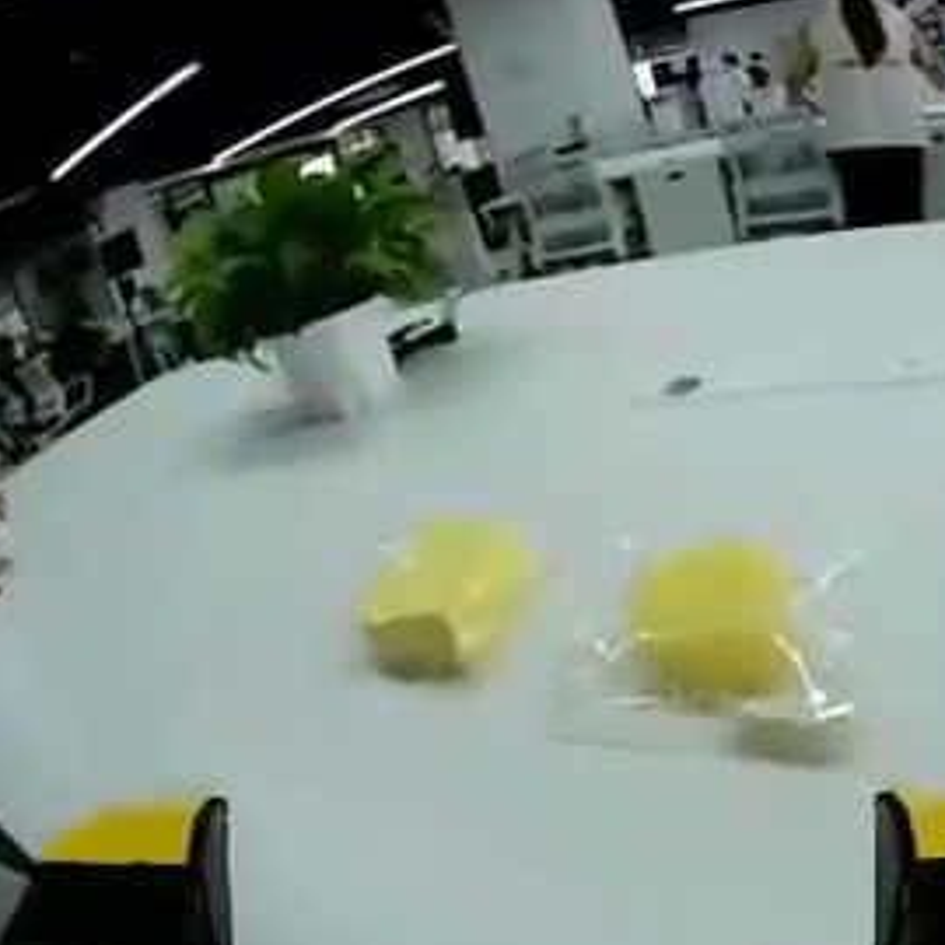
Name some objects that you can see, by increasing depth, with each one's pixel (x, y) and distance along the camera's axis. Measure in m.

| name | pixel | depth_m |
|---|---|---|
| yellow sponge | [715, 617] | 0.325 |
| clear plastic bag | [617, 687] | 0.357 |
| yellow sponge | [435, 610] | 0.392 |
| green potted plant | [299, 278] | 0.773 |
| white office chair | [782, 176] | 2.988 |
| white desk | [680, 194] | 3.088 |
| white office chair | [572, 215] | 3.406 |
| white office chair | [47, 404] | 4.758 |

